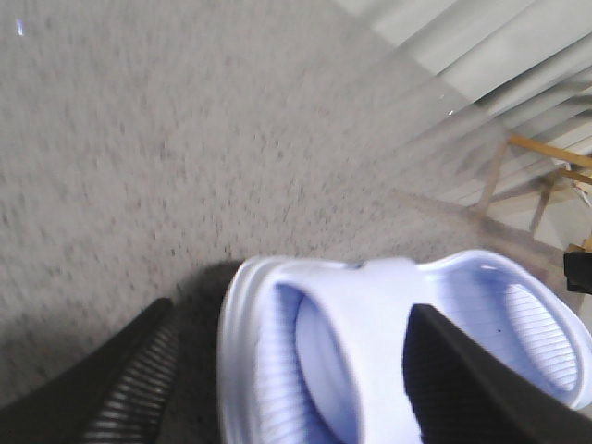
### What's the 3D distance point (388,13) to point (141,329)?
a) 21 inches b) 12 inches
a

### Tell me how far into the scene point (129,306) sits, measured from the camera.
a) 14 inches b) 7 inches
b

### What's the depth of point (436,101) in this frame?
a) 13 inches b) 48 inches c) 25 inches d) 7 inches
c

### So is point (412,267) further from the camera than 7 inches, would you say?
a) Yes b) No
a

